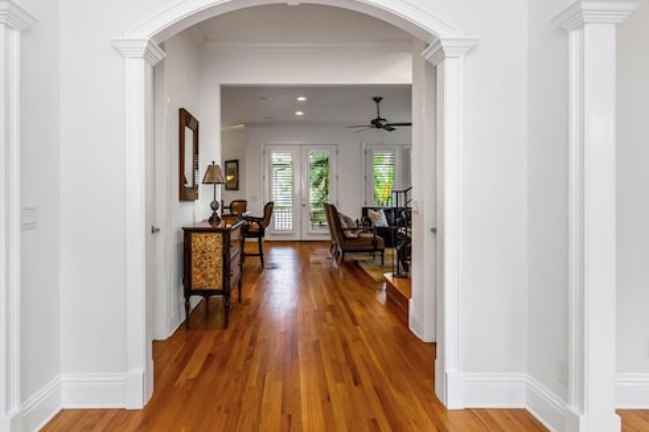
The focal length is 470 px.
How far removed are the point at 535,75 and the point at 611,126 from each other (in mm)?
581

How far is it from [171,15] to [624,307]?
300cm

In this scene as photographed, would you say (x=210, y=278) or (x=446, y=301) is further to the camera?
(x=210, y=278)

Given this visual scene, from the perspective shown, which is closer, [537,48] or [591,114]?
[591,114]

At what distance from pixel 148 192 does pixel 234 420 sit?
1.38 meters

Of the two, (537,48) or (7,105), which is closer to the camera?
(7,105)

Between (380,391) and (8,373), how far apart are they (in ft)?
6.45

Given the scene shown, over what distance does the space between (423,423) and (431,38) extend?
213cm

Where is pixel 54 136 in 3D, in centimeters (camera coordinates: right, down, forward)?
(-149, -44, 250)

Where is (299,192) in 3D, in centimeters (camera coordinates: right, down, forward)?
(-67, -61, 1205)

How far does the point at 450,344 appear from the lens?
8.76 feet

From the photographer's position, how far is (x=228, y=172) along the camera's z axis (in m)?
12.1

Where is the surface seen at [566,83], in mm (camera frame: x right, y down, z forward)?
(1171, -641, 2348)

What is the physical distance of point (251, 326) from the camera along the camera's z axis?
13.8ft

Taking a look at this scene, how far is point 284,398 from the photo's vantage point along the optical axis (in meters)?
2.70

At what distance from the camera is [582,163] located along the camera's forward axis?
2.21 m

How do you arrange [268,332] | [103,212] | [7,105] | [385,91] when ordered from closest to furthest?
1. [7,105]
2. [103,212]
3. [268,332]
4. [385,91]

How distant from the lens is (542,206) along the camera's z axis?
256cm

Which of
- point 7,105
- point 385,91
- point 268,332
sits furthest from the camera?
point 385,91

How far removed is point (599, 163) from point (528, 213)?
1.84 feet

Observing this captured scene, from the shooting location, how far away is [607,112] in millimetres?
2194

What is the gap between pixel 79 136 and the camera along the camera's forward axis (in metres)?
2.57

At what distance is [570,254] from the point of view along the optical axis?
7.47 feet
